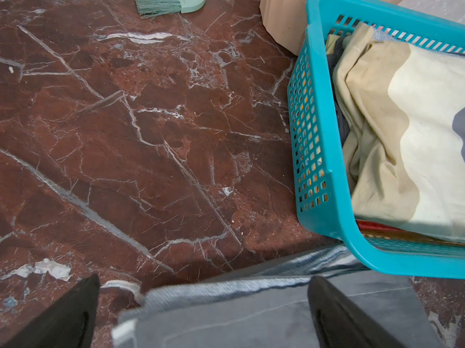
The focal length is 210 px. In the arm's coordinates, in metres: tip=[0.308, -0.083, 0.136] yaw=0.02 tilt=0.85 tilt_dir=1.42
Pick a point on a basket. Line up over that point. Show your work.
Basket: at (337, 9)
Going straight down, the gripper lands at: (176, 269)
Gap right in the image: about 0.155 m
Gap up in the image: about 0.246 m
Image right, in the arm's axes = (cos(yaw), sin(yaw)) = (cos(0.02), sin(0.02)) = (1.000, 0.020)
Image up, in the arm's axes = (-sin(yaw), cos(yaw)) = (-0.020, 1.000)
Move = gap right * image right + gap up * image up = 0.155 * (1.000, 0.020) + 0.246 * (-0.020, 1.000) = (0.150, 0.249) m
New position = tip + move = (0.308, -0.083) + (0.150, 0.249) = (0.458, 0.166) m
Length of the move = sqrt(0.150^2 + 0.249^2) = 0.291 m
Lined up before the move (within 0.02 m)? 0.291 >= 0.02, so no
